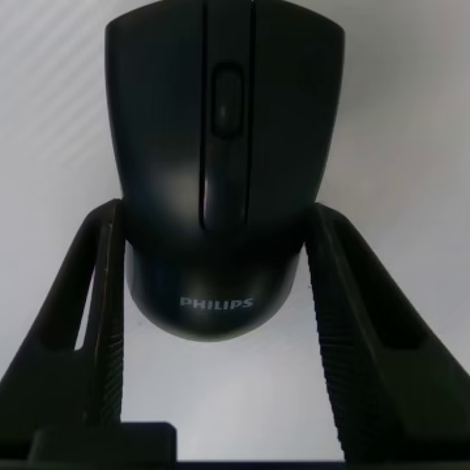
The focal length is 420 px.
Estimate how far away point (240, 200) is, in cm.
10.2
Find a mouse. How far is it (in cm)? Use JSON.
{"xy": [226, 65], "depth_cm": 9.3}
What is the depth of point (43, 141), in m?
0.15
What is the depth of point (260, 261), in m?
0.11
